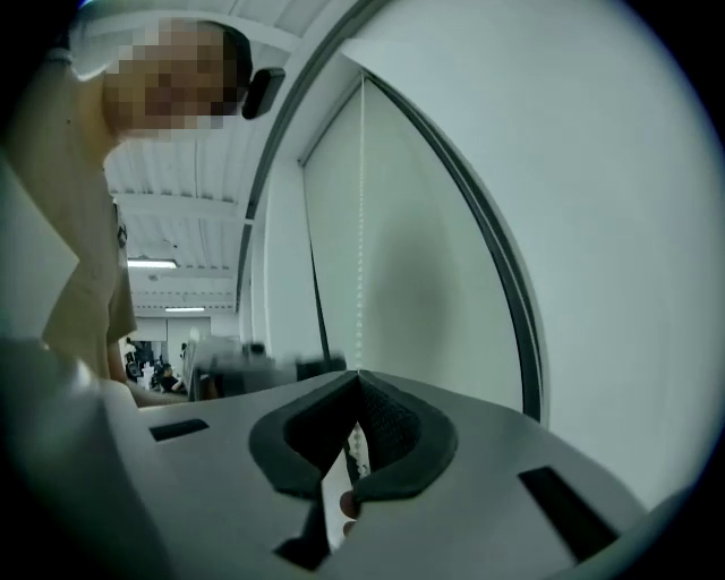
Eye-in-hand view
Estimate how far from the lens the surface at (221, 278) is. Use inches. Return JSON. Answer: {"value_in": 118.9}
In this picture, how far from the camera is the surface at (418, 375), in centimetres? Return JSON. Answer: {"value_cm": 42.5}
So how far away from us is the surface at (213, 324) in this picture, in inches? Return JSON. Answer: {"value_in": 194.2}
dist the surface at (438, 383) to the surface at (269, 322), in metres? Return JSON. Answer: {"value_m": 0.669}
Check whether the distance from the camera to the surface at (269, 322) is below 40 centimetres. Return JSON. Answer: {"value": false}
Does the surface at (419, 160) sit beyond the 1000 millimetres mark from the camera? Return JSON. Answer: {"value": false}
